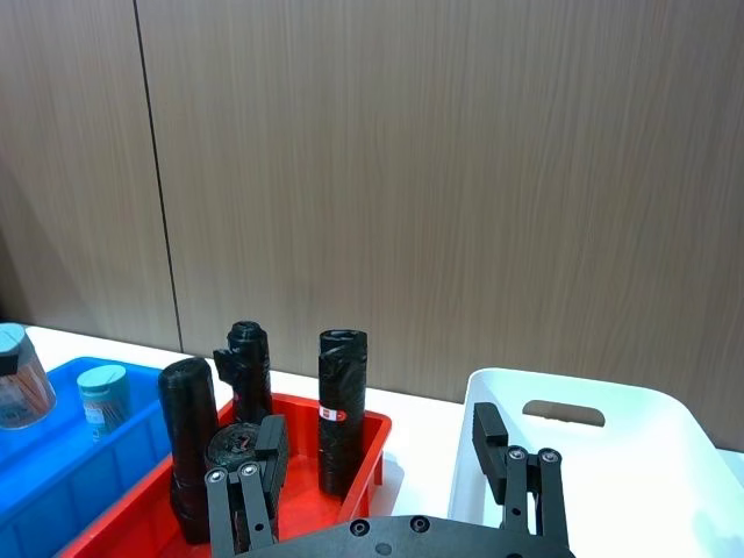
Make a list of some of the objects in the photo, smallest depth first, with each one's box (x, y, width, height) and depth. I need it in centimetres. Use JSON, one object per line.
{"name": "black plastic roll", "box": [206, 423, 54, 130], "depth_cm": 28.1}
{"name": "black plastic roll", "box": [158, 358, 59, 186], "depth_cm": 35.4}
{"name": "red plastic bin", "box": [62, 394, 330, 164], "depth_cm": 36.5}
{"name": "blue plastic bin", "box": [0, 358, 170, 200], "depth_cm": 37.3}
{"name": "black plastic roll", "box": [319, 330, 48, 166], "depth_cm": 41.4}
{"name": "white plastic bin", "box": [449, 369, 295, 189], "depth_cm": 42.9}
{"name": "black plastic roll", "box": [214, 321, 58, 103], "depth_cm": 44.2}

